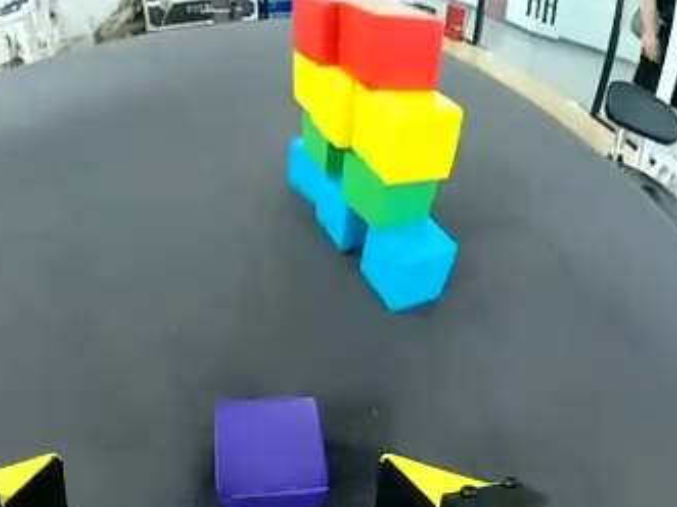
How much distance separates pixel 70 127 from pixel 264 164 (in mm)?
186

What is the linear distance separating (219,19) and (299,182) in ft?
8.320

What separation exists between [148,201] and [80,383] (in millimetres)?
124

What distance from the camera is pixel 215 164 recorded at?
10.60 inches

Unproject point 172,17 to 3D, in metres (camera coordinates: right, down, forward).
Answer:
(-1.223, -2.011, 3.013)

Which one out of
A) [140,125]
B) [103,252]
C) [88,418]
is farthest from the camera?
[140,125]

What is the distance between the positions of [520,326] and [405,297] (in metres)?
0.062

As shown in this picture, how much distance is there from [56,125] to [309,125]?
25.4cm

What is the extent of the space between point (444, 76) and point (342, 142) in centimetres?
36.5

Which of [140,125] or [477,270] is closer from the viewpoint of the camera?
[477,270]

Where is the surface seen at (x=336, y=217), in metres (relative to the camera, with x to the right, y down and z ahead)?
(-0.001, -0.018, 0.214)

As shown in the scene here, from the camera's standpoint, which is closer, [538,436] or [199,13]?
[538,436]

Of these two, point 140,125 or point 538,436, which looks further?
point 140,125

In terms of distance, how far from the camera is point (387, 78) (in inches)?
5.85

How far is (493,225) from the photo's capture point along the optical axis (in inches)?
10.04

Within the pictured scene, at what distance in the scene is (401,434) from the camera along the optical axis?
14.7 cm

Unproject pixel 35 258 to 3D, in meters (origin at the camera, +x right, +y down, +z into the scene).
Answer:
(-0.158, -0.001, 0.189)

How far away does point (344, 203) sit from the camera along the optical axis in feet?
0.665

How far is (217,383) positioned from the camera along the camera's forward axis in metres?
0.152

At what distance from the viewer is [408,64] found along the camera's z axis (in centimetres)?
14.7

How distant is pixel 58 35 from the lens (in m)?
2.918

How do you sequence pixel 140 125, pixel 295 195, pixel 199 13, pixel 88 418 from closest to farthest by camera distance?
1. pixel 88 418
2. pixel 295 195
3. pixel 140 125
4. pixel 199 13

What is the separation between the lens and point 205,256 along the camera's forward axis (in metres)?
0.203
